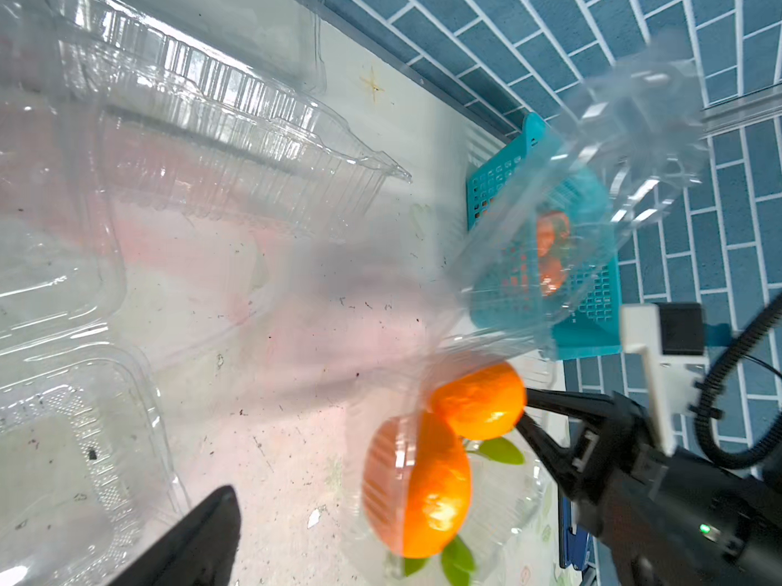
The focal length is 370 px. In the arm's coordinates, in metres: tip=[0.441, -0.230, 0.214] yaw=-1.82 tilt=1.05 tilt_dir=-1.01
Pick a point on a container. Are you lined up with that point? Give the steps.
Container: pixel (40, 485)
Going straight down, the gripper lands at: (163, 415)
Offset right in the picture ≈ -0.047 m
Offset up in the picture ≈ -0.025 m
Picture right, in the arm's axes = (cos(yaw), sin(yaw)) = (cos(-1.82), sin(-1.82)) = (-0.247, -0.969)
Picture up, in the arm's axes = (-sin(yaw), cos(yaw)) = (0.969, -0.247)
Move = offset right × picture right + offset up × picture up = -0.047 × (-0.247, -0.969) + (-0.025) × (0.969, -0.247) = (-0.013, 0.052) m
New position = tip + move = (0.441, -0.230) + (-0.013, 0.052) = (0.428, -0.178) m
Distance to move = √((-0.013)² + 0.052²) = 0.054 m
Lined up (within 0.02 m)? 0.054 ≥ 0.02, so no
